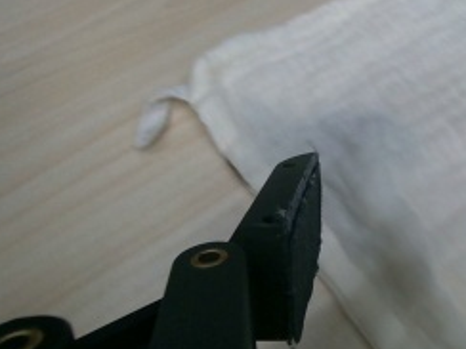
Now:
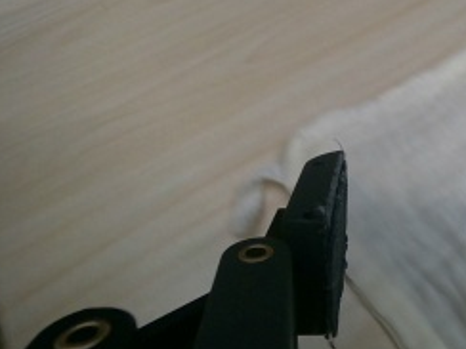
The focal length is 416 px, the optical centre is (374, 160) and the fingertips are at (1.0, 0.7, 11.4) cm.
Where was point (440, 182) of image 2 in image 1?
[341, 96]
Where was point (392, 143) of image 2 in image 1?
[297, 63]
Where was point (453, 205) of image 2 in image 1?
[353, 118]
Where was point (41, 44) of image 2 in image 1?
out of view
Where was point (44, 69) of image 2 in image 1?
out of view
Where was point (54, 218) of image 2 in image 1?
out of view
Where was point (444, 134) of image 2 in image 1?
[348, 55]
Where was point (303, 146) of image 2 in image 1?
[208, 66]
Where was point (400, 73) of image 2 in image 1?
[309, 0]
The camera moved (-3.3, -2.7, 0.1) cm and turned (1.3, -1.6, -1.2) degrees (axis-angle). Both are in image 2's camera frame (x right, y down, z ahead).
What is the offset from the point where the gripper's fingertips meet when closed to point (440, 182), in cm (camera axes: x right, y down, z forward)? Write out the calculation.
Match in image 1: (341, 96)
Lens distortion: small
Corrected for the turn = (341, 96) rotated by (-1.3, 1.6, 1.2) degrees = (354, 105)
Disparity in x = 354 - 440 = -86 px
Pixels from centre = 354 - 374 = -20 px
Depth = (focal length · move right - pixels from centre · move ahead) / disparity = (416 · (-3.3) - (-20) · 0.1) / (-86) = (-1372.8 - (-2)) / (-86) = -1370.8 / (-86) = 15.9 cm
Right of the camera = (x - centre x) · depth / focal length = (440 - 374) · 15.9 / 416 = 2.5 cm
Down from the camera = (y - centre y) · depth / focal length = (182 - 160) · 15.9 / 416 = 0.8 cm
From the fingertips = (right, down, depth) - fingertips = (2.5, 0.8, 15.9) - (1.0, 0.7, 11.4) = (1.5, 0.1, 4.5) cm
Between the fingers? no
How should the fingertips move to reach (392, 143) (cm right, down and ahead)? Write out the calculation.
Match in image 1: (297, 63)
Lens distortion: small
Corrected for the turn = (297, 63) rotated by (-1.3, 1.6, 1.2) degrees = (311, 72)
Disparity in x = 311 - 392 = -81 px
Pixels from centre = 311 - 374 = -63 px
Depth = (focal length · move right - pixels from centre · move ahead) / disparity = (416 · (-3.3) - (-63) · 0.1) / (-81) = (-1372.8 - (-6.3)) / (-81) = -1366.5 / (-81) = 16.9 cm
Right of the camera = (x - centre x) · depth / focal length = (392 - 374) · 16.9 / 416 = 0.7 cm
Down from the camera = (y - centre y) · depth / focal length = (143 - 160) · 16.9 / 416 = -0.7 cm
From the fingertips = (right, down, depth) - fingertips = (0.7, -0.7, 16.9) - (1.0, 0.7, 11.4) = (-0.3, -1.4, 5.5) cm
Between the fingers? no
